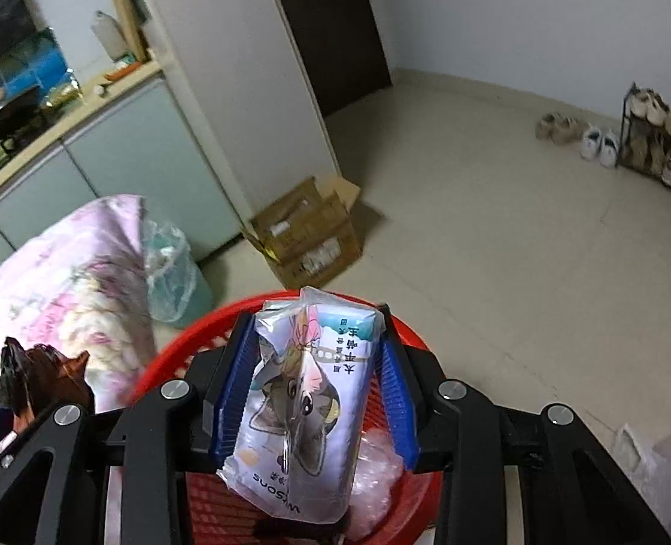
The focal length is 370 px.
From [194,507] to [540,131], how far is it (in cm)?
165.6

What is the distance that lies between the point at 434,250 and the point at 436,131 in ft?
2.525

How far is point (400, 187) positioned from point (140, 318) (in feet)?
3.926

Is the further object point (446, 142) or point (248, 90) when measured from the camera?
point (446, 142)

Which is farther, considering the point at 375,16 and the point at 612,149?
the point at 375,16

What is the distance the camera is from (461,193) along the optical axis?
1.263 metres

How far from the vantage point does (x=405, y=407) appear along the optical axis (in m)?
0.079

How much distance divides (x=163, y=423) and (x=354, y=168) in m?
1.569

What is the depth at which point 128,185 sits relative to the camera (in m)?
1.028

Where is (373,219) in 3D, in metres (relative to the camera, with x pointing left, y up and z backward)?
(-0.135, 0.186, -1.300)

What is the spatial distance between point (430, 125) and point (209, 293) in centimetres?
126.5

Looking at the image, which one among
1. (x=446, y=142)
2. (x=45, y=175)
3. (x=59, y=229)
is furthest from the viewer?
(x=446, y=142)

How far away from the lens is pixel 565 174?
3.831 feet

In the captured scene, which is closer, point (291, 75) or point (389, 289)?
point (291, 75)

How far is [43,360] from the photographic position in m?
0.133

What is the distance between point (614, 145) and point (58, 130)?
1.950 metres

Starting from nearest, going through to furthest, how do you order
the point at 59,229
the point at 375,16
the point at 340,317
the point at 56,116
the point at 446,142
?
the point at 340,317
the point at 59,229
the point at 56,116
the point at 446,142
the point at 375,16

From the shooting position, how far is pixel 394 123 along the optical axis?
5.732 ft

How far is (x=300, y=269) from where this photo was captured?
3.510ft

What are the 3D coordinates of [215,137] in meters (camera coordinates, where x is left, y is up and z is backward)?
(0.312, 0.350, -0.881)

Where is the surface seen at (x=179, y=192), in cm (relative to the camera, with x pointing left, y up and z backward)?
(52.9, 26.6, -115.5)

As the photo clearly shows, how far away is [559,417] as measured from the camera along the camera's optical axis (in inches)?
2.68

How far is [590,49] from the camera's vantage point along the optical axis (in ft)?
3.405
